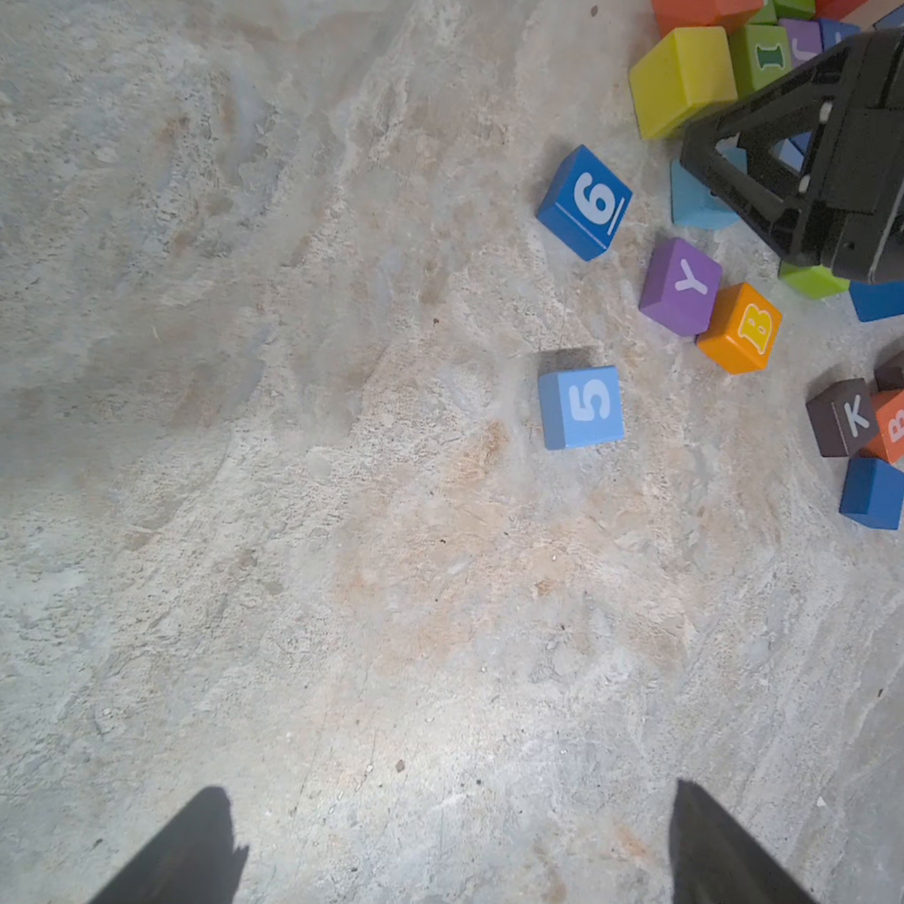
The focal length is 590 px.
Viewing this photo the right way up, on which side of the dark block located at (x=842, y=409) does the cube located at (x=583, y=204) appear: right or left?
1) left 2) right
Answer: 1
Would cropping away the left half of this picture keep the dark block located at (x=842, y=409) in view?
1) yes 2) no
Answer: 1
